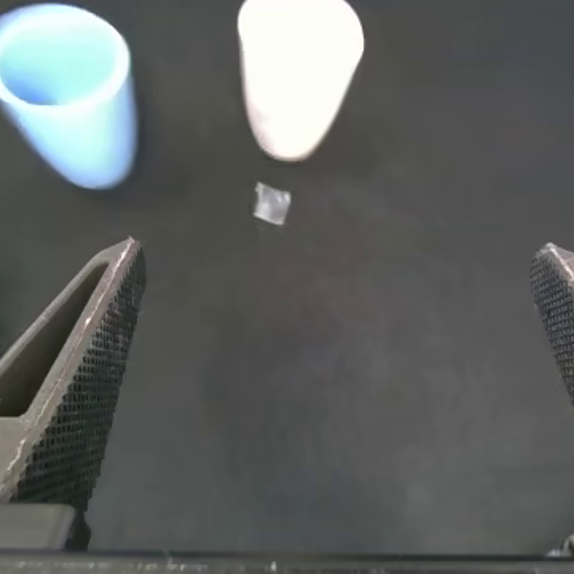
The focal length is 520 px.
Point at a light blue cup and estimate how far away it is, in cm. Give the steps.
Location: (53, 53)
Edges: (21, 130), (127, 45)
Size in pixels = √((127 − 21)² + (130 − 45)²) = 136 px
Actual size ≈ 8.1 cm
Depth = focal length × actual size ÷ size in pixels = 520 × 8.1 ÷ 136 = 31.0 cm
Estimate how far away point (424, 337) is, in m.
0.364
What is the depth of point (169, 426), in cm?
32.4
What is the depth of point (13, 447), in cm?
7.2
